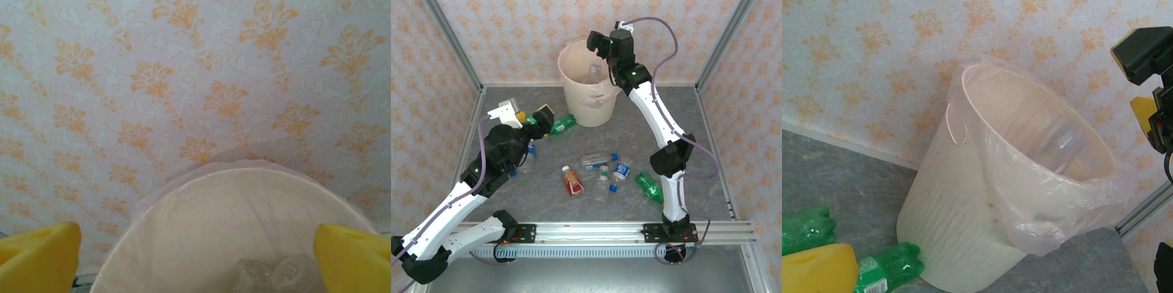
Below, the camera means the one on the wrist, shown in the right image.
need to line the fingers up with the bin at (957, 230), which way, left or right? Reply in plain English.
That's left.
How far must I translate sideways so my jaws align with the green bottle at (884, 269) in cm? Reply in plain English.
Roughly 15.9 cm to the left.
